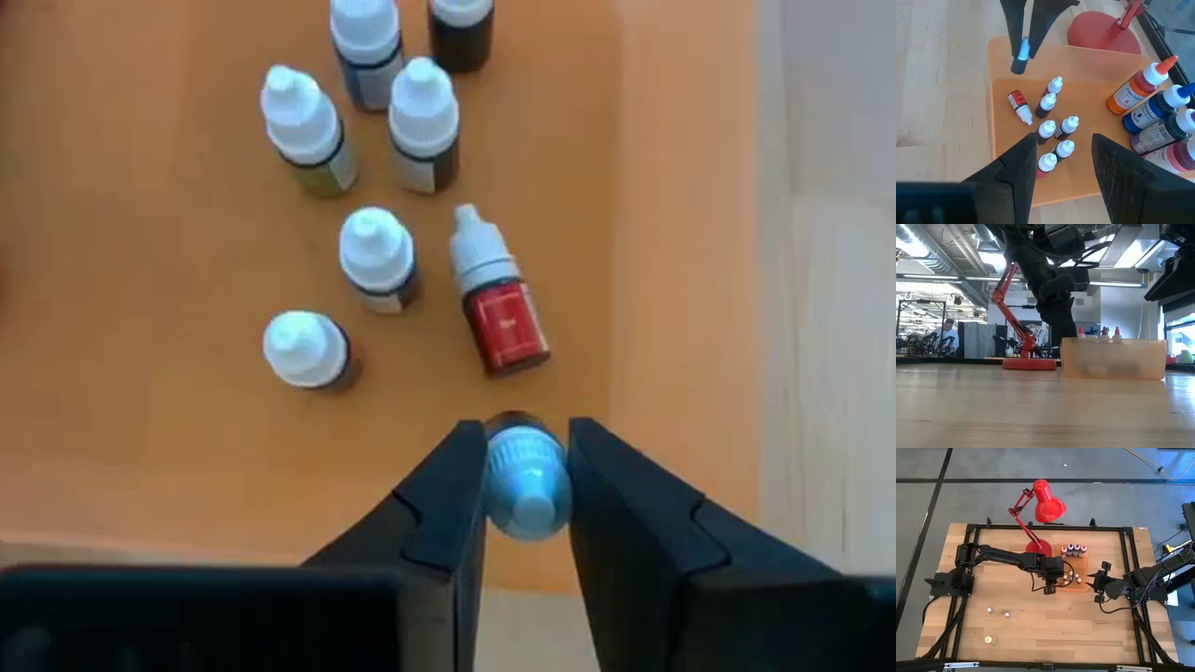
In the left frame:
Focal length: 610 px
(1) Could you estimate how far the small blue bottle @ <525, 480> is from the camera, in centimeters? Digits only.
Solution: 8.9
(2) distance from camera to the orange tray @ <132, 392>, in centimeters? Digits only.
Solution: 16.7
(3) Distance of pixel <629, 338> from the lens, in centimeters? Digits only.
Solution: 17.2
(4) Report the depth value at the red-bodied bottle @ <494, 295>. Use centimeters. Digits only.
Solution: 15.5
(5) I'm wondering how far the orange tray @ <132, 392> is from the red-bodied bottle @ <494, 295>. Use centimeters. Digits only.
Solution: 10.3
